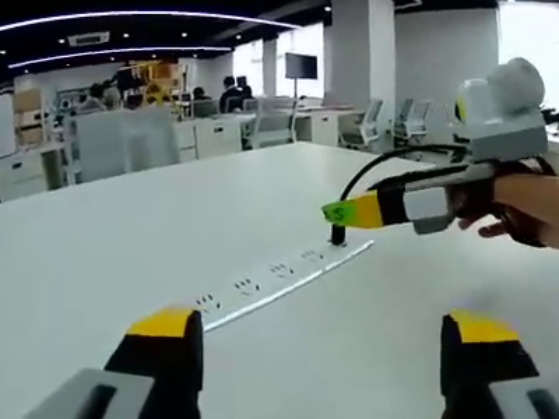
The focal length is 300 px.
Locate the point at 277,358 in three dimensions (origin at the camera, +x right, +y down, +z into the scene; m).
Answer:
(-0.004, 0.107, 0.193)

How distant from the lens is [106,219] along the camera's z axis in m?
0.43

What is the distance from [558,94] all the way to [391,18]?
2692 millimetres

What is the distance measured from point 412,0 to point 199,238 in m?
5.10

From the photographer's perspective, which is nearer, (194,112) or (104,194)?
(104,194)

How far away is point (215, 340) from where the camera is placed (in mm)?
211

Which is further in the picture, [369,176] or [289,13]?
[289,13]

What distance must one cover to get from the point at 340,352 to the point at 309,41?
5975 millimetres

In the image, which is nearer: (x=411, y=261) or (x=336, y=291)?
(x=336, y=291)

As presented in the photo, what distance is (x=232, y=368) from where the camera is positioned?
0.18m

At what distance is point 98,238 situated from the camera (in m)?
0.37

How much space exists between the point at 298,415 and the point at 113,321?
0.17 metres

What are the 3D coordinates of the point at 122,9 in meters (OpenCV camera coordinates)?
(-2.655, -3.021, 3.399)

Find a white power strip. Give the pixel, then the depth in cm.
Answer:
(264,284), 27.9 cm

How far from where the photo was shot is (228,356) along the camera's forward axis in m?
0.20

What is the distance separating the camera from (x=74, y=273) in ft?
0.93

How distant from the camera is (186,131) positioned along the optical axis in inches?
80.16

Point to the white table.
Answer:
(14, 305)

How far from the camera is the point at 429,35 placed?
12.370 feet
